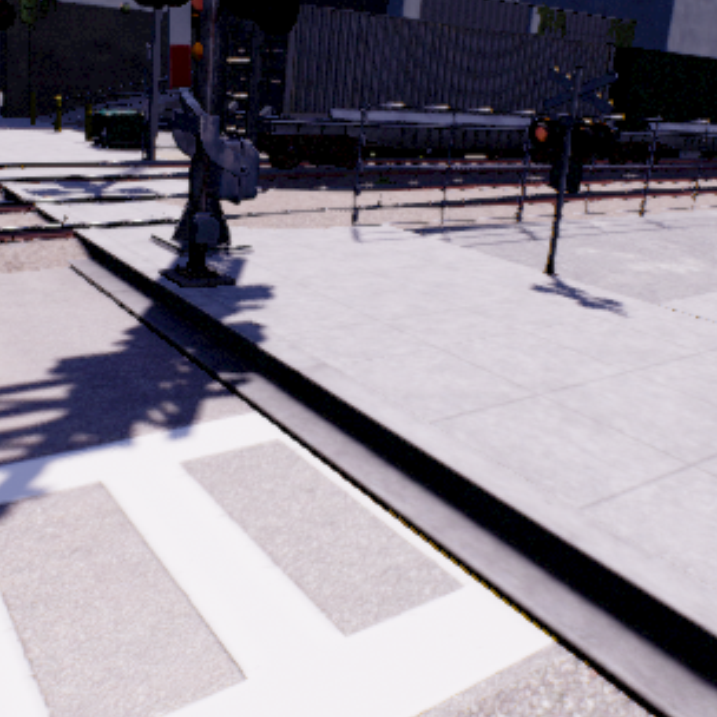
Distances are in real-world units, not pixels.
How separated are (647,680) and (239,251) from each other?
7.40 meters

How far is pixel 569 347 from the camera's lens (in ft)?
25.8

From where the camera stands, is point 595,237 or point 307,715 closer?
point 307,715

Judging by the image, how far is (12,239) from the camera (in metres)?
9.82

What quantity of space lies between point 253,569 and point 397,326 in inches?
154

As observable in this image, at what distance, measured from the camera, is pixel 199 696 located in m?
3.57

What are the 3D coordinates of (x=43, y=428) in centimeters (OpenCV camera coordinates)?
(-236, 50, 556)

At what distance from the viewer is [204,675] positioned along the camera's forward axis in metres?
3.68

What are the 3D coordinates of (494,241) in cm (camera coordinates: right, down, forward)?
(232, -213, 1352)

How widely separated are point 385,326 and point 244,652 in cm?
443

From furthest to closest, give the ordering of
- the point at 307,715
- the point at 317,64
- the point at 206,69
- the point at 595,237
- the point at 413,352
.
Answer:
the point at 317,64 → the point at 595,237 → the point at 206,69 → the point at 413,352 → the point at 307,715

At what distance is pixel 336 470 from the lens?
553 cm

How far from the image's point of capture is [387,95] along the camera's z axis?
1884 centimetres

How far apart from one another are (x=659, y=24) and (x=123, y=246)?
122ft

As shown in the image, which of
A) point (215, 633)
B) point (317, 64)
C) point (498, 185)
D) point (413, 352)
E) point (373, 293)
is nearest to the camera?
point (215, 633)

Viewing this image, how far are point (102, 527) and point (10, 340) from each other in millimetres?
3285

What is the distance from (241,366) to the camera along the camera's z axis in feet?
22.7

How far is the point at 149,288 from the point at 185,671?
563 cm

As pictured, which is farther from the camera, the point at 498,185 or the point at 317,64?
the point at 498,185

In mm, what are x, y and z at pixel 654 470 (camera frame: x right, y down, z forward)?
(1933, 680, 5584)

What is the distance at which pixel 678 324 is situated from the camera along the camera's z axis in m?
9.07

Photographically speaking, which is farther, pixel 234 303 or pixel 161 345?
pixel 234 303

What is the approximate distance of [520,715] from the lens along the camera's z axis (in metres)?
3.79
